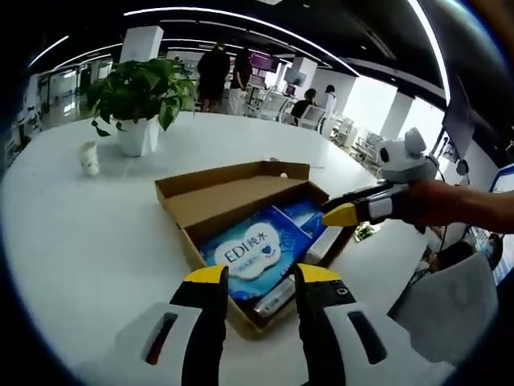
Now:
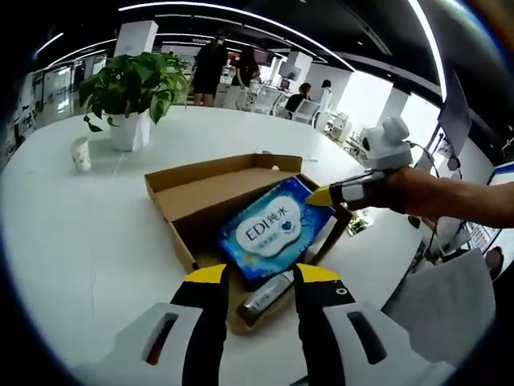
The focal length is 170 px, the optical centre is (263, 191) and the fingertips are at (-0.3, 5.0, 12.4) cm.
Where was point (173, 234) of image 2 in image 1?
[184, 240]
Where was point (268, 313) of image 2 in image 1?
[278, 317]
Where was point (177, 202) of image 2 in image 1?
[188, 208]
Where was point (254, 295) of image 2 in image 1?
[264, 300]
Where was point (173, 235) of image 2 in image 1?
[184, 241]
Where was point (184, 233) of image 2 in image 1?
[195, 239]
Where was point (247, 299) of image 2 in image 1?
[257, 304]
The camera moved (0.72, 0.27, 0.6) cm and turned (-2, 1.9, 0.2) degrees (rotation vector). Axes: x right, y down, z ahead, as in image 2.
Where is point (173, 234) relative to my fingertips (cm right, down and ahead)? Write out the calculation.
Same point in image 1: (184, 240)
Lens distortion: too large to triangulate
Depth by eye ≈ 18.1 cm
Right of the camera ≈ -10.9 cm
Down from the camera ≈ 5.2 cm
Offset = (right, down, depth) − fingertips = (-10.9, 5.2, 18.1) − (-0.3, 5.0, 12.4) = (-10.6, 0.2, 5.7) cm
Is that point where the fingertips would close? no
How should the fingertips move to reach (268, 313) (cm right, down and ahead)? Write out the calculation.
Same point in image 1: (278, 317)
Lens distortion: too large to triangulate
Depth by eye ≈ 19.2 cm
Right of the camera ≈ 0.8 cm
Down from the camera ≈ 16.8 cm
Offset = (right, down, depth) − fingertips = (0.8, 16.8, 19.2) − (-0.3, 5.0, 12.4) = (1.1, 11.8, 6.8) cm
Is that point where the fingertips would close? no
